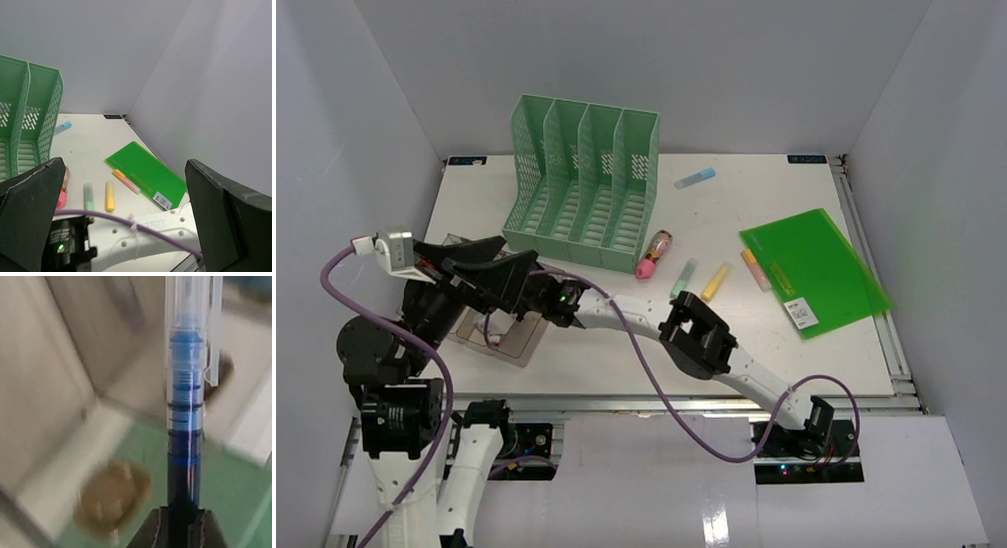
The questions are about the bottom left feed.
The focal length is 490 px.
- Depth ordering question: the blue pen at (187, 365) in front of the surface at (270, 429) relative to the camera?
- yes
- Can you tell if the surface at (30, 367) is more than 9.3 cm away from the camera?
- yes
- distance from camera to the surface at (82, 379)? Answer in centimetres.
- About 22.8 cm from the camera.
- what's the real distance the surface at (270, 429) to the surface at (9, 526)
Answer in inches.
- About 14.9 in, straight-line.
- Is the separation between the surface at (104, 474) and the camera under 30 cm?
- yes
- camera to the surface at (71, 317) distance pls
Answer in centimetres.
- About 20.7 cm.
